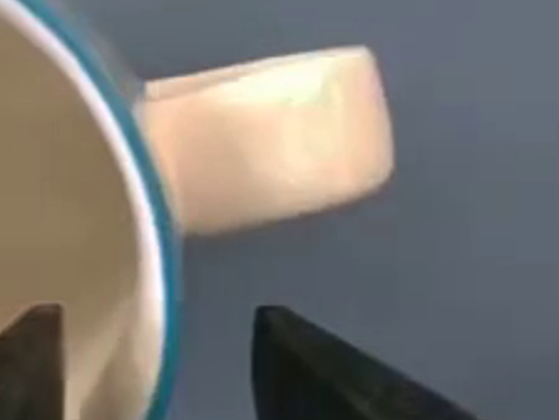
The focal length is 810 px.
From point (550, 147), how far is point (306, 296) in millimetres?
63

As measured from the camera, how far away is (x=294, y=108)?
105 millimetres

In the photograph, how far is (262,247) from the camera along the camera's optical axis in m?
0.197

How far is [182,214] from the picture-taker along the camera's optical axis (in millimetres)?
106

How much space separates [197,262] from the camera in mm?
196

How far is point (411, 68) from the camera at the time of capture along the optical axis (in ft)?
0.626

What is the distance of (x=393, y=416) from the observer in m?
0.078

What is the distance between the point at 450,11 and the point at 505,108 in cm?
2.5

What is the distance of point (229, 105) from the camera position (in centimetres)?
10.5

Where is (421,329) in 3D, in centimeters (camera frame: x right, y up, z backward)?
(3.2, -2.8, -20.6)

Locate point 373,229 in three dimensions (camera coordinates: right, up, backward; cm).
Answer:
(2.1, -0.5, -19.8)

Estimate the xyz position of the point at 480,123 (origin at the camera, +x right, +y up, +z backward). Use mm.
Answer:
(43, 20, -195)

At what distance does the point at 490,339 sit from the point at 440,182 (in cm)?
4.0

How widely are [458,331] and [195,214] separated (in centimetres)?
11.6

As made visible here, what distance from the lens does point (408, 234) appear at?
0.200 metres

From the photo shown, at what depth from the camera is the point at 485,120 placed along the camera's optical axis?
195 millimetres
